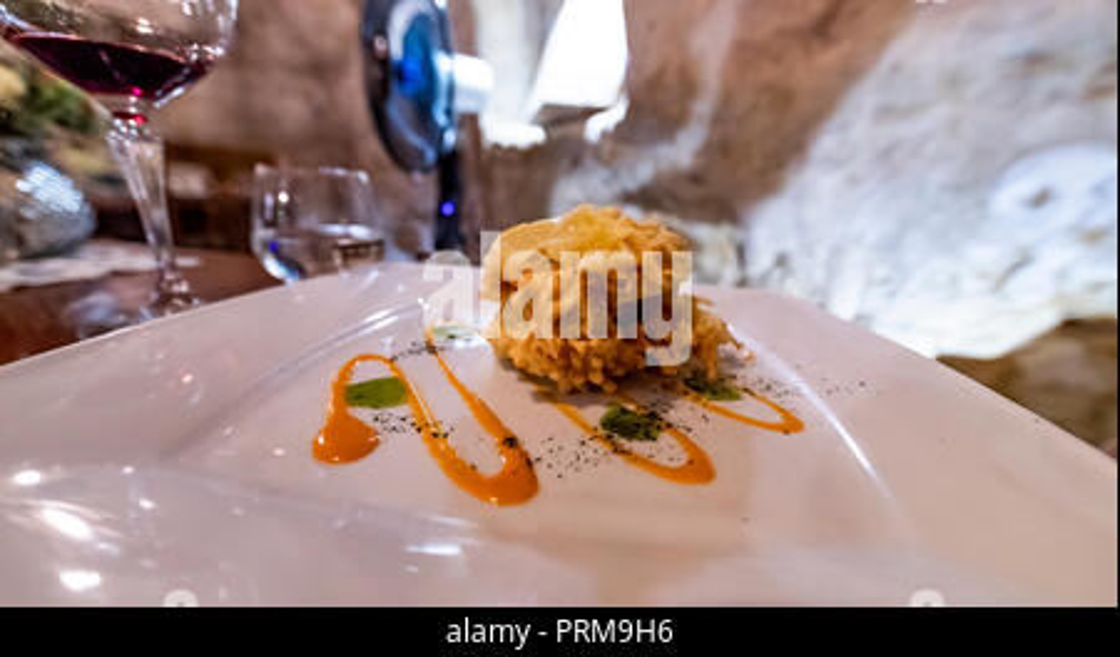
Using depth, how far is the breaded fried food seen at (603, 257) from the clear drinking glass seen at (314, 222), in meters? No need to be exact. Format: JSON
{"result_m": 0.22}
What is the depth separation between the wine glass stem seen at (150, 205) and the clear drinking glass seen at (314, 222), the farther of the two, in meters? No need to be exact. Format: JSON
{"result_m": 0.06}
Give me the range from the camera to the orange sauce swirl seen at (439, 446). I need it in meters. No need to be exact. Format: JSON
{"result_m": 0.14}
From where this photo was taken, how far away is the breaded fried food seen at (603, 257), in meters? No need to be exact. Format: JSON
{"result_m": 0.17}
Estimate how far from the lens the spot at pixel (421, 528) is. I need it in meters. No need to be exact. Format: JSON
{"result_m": 0.11}
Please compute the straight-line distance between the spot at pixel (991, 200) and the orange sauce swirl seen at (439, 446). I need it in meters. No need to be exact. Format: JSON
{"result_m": 0.31}
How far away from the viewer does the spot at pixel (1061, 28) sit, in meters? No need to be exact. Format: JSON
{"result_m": 0.24}
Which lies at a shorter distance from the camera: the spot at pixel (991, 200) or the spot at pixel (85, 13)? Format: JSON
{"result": "spot at pixel (85, 13)"}
